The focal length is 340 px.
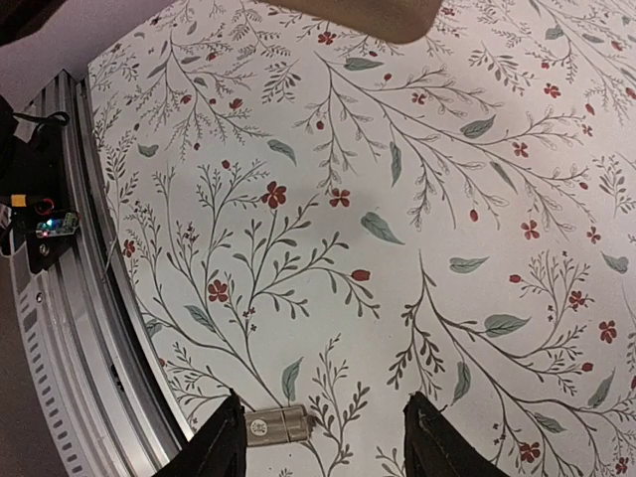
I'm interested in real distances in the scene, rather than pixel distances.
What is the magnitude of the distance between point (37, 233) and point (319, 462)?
1.020 feet

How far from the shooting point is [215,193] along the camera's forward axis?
244 mm

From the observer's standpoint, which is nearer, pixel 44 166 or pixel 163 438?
pixel 163 438

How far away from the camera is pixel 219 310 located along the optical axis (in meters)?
0.22

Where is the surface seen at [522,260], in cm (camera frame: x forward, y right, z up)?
(19.3, 13.1, -1.6)

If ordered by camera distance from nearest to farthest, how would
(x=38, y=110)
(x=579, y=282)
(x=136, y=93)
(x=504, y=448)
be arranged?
1. (x=504, y=448)
2. (x=579, y=282)
3. (x=136, y=93)
4. (x=38, y=110)

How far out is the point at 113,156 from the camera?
0.28 metres

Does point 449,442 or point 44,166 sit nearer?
point 449,442

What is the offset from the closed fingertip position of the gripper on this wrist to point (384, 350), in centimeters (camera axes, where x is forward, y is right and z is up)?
(10.0, 3.7, -1.6)

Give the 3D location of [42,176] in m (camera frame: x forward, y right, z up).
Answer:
(0.259, -0.279, 0.060)

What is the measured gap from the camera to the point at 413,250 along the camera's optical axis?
208 mm

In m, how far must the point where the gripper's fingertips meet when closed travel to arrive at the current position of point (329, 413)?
0.11

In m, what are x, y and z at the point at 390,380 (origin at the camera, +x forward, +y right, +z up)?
(0.187, 0.042, -0.086)

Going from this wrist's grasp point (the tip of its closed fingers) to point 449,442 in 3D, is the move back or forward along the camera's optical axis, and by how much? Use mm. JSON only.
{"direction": "back", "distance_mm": 30}

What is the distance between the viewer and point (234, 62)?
0.940 feet

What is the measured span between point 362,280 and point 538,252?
12.0cm

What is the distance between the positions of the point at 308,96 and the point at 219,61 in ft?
0.37

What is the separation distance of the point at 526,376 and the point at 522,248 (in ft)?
0.27

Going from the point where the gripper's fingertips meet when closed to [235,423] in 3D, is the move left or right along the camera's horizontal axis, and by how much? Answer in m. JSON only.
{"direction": "left", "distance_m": 0.025}

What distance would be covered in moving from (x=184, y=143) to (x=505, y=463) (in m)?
0.34

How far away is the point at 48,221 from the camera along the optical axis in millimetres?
250

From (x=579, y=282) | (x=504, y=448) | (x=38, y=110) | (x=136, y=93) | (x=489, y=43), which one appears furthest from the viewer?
(x=38, y=110)

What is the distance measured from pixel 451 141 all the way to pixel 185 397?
0.854 ft

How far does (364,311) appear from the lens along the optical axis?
0.663ft

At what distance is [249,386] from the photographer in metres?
0.20

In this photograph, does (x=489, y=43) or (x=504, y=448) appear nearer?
(x=504, y=448)

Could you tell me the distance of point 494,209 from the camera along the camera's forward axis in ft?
0.68
